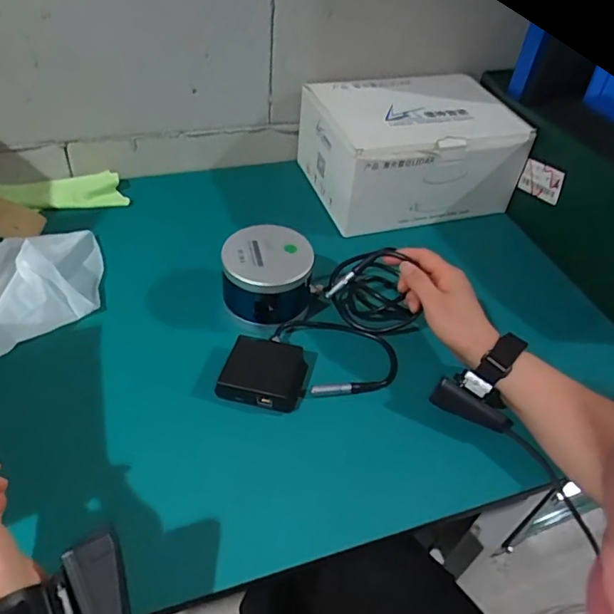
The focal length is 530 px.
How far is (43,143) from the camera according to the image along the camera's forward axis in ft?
2.410

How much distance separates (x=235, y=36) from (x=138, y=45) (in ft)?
0.466

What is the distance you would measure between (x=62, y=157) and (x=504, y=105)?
0.638 metres

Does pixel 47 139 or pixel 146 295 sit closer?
pixel 146 295

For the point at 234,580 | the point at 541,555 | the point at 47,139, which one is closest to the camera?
the point at 234,580

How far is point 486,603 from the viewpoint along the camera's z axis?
1148 mm

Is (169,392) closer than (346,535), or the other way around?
(346,535)

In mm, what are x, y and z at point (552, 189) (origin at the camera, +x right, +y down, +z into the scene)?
(325, -156, 698)

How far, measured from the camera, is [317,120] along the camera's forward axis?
28.86 inches

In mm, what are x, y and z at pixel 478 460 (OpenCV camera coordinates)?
(162, 145, 497)

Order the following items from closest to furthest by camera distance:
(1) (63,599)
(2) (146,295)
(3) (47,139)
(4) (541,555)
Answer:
(1) (63,599)
(2) (146,295)
(3) (47,139)
(4) (541,555)

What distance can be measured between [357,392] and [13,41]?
589 millimetres

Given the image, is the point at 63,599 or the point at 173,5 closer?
the point at 63,599

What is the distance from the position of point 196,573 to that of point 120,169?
609 millimetres

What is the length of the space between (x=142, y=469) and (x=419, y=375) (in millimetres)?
290

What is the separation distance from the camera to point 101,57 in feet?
2.409

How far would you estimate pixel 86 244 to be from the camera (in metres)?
0.666

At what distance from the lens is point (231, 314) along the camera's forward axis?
59.3 centimetres

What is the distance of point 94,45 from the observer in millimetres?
715

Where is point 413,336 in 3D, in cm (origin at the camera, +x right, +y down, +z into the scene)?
(12.3, 3.4, 60.9)

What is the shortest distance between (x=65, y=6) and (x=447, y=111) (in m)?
0.506

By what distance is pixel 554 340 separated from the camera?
2.007ft

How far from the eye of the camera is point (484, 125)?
696mm
